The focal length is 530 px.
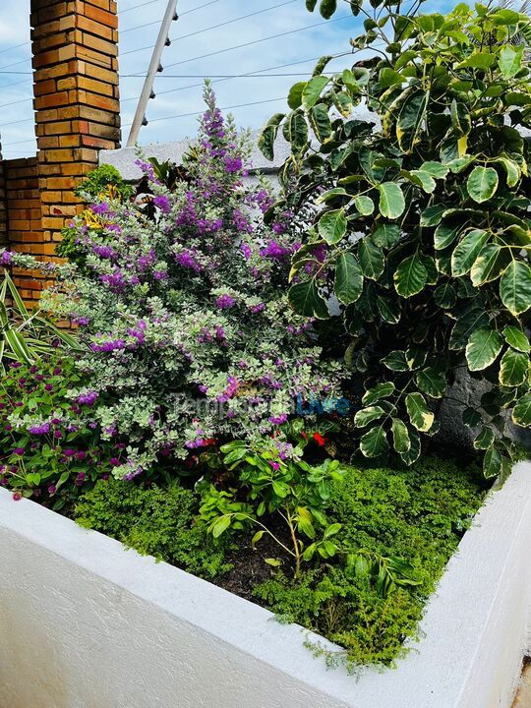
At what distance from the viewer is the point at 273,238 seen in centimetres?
184

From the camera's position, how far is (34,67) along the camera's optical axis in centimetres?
349

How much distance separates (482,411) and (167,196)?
1.50 m

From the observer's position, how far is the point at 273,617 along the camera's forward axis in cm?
115

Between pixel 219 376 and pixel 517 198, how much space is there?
958 millimetres

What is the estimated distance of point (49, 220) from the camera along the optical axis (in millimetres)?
3594

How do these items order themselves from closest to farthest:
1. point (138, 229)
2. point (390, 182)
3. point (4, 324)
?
point (390, 182) < point (138, 229) < point (4, 324)

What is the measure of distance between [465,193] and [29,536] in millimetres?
1510

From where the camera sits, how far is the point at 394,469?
1812 millimetres

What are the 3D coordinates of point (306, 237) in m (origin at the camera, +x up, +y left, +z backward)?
(0.42, -0.15, -1.91)

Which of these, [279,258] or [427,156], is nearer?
[427,156]

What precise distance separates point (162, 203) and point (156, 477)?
0.95m

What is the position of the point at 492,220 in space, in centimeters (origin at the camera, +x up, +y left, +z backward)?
(35, -60, -140)

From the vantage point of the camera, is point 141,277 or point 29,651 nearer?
point 29,651

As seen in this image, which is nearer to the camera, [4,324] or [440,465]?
[440,465]

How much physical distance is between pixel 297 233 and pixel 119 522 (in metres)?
1.15

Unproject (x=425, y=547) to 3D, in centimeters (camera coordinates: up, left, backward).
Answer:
(-52, -43, -141)

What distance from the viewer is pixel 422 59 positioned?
1.41 meters

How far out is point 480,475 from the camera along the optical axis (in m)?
1.86

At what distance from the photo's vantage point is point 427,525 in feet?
5.01

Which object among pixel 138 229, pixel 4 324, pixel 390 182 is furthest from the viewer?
pixel 4 324

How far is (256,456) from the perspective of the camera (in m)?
1.42

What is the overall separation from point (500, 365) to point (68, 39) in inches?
128
